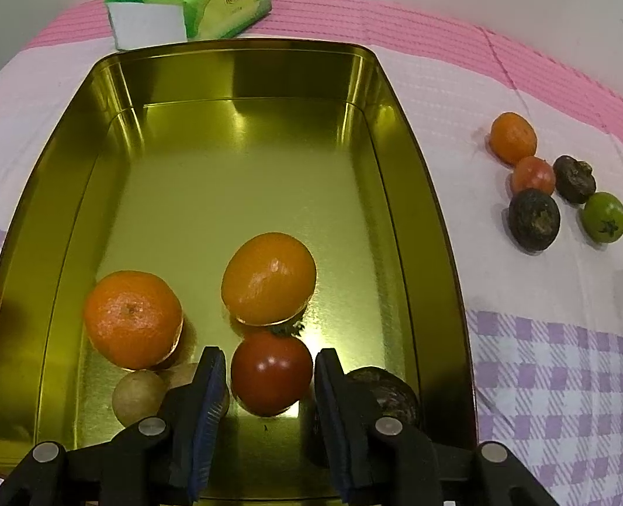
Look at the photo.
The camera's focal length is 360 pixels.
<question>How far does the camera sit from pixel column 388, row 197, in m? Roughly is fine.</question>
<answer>0.19 m</answer>
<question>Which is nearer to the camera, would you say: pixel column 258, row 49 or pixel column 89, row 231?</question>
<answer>pixel column 89, row 231</answer>
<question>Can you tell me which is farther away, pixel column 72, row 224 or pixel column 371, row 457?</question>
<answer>pixel column 72, row 224</answer>
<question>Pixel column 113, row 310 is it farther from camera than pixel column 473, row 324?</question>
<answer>no</answer>
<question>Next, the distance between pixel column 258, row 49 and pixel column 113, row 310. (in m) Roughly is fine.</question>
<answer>0.17 m</answer>
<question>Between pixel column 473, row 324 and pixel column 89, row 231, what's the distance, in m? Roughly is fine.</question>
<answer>0.21 m</answer>
